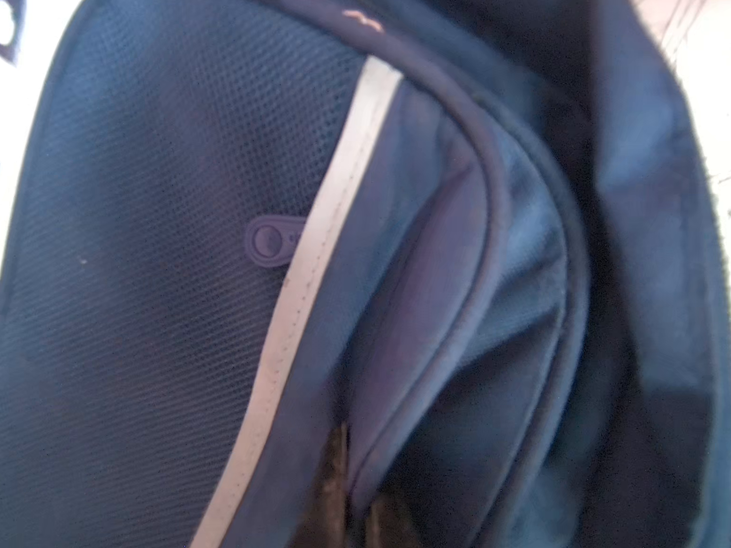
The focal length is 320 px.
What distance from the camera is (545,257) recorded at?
6.8 cm

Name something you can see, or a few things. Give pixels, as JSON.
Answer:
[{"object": "backpack", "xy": [457, 284]}]

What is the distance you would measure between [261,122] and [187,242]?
4.2cm

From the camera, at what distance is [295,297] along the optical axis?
0.086 meters

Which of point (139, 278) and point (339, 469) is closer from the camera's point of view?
point (339, 469)

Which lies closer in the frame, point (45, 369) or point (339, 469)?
point (339, 469)

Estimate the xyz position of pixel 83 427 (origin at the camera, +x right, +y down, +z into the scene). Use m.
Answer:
(-0.099, 0.050, 0.109)

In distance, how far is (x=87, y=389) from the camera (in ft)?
0.352

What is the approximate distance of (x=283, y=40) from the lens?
0.072m

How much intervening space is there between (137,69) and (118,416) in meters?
0.104

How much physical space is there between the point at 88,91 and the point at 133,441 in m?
0.106

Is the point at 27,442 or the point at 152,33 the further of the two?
the point at 27,442

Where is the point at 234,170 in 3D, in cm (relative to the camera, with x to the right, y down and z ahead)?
(-3.6, -2.6, 8.4)

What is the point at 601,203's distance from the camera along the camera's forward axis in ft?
0.214

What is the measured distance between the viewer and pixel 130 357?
0.103 meters

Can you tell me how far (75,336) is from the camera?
0.345 feet

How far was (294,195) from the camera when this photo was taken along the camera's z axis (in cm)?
8.1

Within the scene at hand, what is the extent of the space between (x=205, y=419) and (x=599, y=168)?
0.398ft
